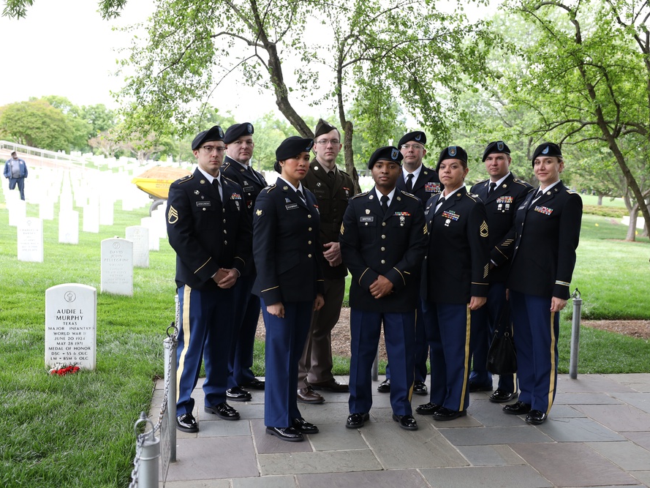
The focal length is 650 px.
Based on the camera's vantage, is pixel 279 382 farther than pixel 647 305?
No

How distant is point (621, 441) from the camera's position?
4.73 metres

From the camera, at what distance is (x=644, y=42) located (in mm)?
8858

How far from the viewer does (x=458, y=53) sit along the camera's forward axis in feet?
27.0

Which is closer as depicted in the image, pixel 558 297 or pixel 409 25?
pixel 558 297

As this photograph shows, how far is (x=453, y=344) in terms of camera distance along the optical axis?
16.7 ft

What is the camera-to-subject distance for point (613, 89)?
8.60 m

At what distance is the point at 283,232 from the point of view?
4.58 m

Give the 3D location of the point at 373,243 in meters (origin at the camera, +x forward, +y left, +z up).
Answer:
(4.86, -0.37, 0.01)

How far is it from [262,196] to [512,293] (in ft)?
7.49

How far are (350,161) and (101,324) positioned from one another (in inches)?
147

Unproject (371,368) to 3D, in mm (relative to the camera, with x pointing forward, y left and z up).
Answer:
(4927, -350, -945)

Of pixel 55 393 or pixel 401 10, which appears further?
pixel 401 10

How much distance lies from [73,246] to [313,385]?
31.1 ft

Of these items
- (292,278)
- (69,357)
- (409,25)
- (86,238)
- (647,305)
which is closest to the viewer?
(292,278)

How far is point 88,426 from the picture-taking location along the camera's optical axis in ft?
14.8

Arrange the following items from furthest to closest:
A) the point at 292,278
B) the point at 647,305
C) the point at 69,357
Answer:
the point at 647,305 > the point at 69,357 > the point at 292,278

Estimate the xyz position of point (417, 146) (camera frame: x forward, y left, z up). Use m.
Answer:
(5.69, -0.81, 0.86)

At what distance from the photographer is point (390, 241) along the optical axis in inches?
190

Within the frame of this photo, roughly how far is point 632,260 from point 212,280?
17022 millimetres

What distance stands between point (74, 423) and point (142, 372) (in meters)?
1.39

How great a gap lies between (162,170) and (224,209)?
27.0 metres

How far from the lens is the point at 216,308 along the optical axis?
4.89m
